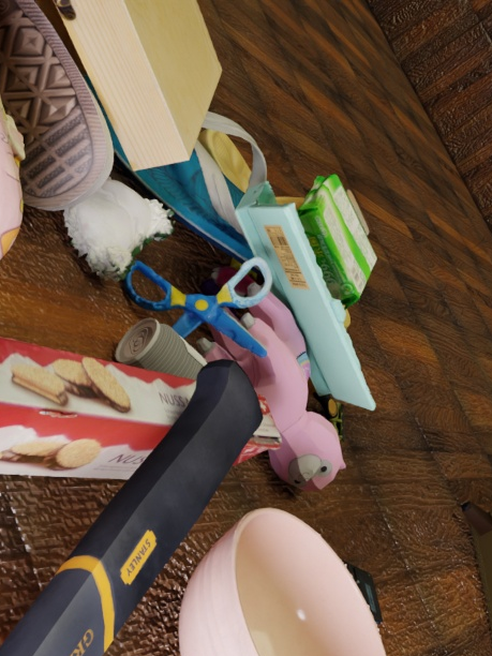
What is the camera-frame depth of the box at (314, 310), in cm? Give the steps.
Opposite edges: (253, 187), (358, 407)
Real size across the view ≈ 20.5 cm
Apparent size = √((358 - 253)² + (407 - 187)²) = 244 px
Focal length ≈ 980 px
Distance from the camera = focal length × real size / apparent size = 980 × 20.5 / 244 = 82.3 cm
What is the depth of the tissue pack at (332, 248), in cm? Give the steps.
Opposite edges: (315, 178), (362, 294)
Real size across the view ≈ 12.2 cm
Apparent size = √((362 - 315)² + (294 - 178)²) = 125 px
Distance from the camera = focal length × real size / apparent size = 980 × 12.2 / 125 = 95.6 cm
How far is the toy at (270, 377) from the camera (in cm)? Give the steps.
Opposite edges: (235, 314), (331, 482)
Real size across the view ≈ 15.6 cm
Apparent size = √((331 - 235)² + (482 - 314)²) = 193 px
Distance from the camera = focal length × real size / apparent size = 980 × 15.6 / 193 = 79.2 cm
